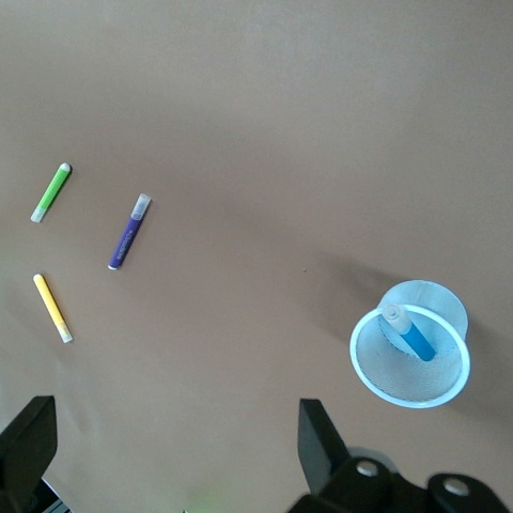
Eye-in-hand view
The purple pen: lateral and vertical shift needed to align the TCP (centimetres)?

Move 9.4 centimeters left and 4.9 centimeters up to align with the purple pen.

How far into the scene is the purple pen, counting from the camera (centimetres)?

The camera is 59.0 centimeters from the purple pen.

